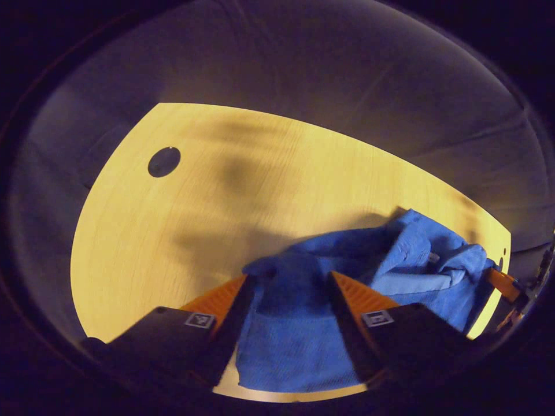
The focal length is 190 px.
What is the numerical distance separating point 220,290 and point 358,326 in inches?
3.44

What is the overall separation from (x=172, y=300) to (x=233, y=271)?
9.7 centimetres

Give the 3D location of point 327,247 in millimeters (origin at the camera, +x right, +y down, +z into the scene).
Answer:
(51, 46, 182)

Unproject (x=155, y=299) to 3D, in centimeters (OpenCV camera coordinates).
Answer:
(-15.9, 13.1, 17.2)

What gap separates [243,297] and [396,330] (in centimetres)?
9.5

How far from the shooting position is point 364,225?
0.21m

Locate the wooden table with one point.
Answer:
(178, 231)

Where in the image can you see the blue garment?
(293, 334)

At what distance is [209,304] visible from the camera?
0.287 feet

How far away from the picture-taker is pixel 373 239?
0.18 m

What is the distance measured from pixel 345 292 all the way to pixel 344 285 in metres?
0.01

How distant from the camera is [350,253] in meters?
0.18

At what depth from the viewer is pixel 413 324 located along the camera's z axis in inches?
1.86

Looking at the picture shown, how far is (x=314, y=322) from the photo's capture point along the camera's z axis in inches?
6.01

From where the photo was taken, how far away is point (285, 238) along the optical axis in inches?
7.91

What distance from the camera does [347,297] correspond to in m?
0.09

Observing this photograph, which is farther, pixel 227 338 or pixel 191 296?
pixel 191 296

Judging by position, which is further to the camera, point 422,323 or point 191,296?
point 191,296
